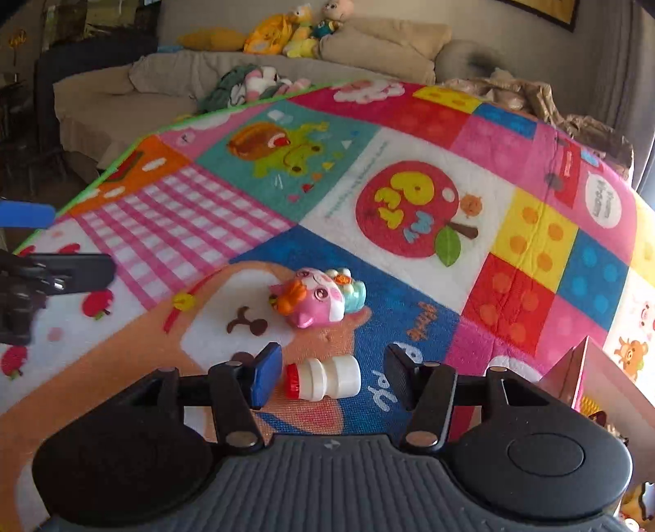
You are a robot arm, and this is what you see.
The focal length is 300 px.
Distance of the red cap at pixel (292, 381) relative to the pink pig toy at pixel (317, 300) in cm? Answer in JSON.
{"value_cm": 6.0}

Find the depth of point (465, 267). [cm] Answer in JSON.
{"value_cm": 31.6}

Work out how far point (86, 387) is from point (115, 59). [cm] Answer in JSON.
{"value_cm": 240.5}

